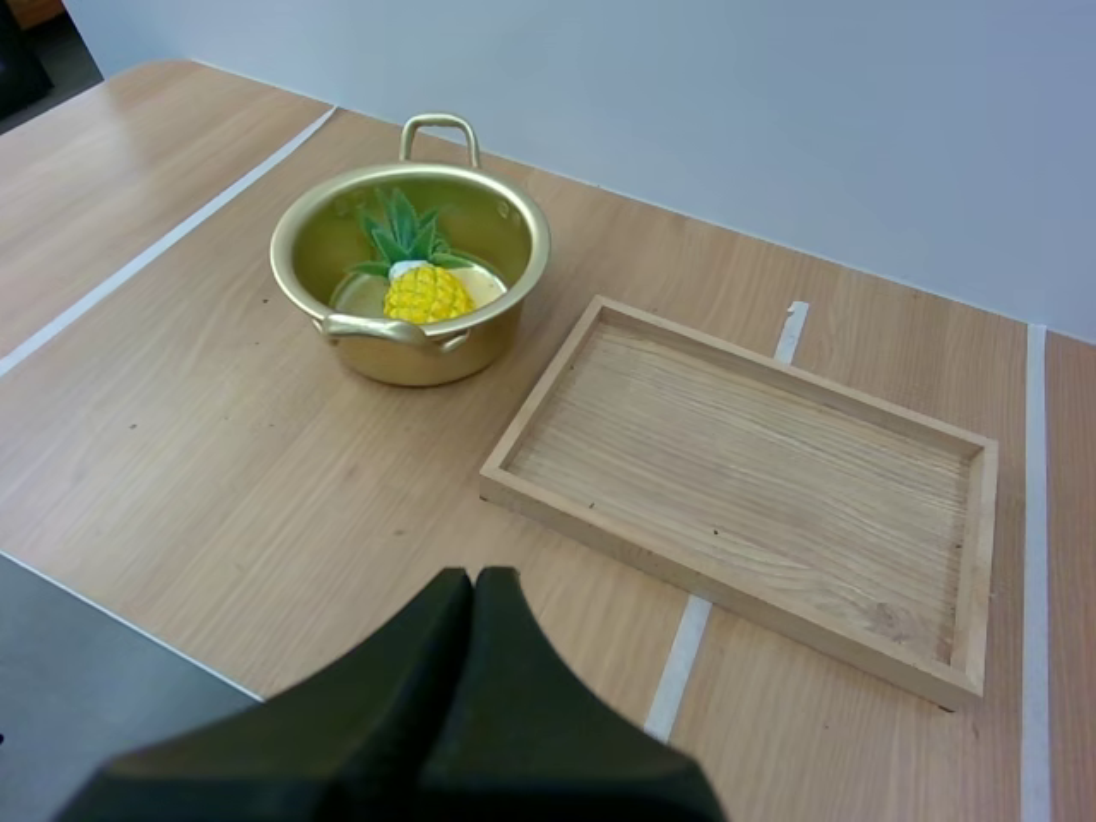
What is the maximum extent of the wooden tray?
(A) 38.4 cm
(B) 26.0 cm
B

Work out which of the pot and the pineapple @ (423, 295) is closer to the camera.
(A) the pineapple
(B) the pot
A

Let me know the depth of the wooden tray.
(A) 37.5 cm
(B) 56.5 cm
(C) 84.9 cm
A

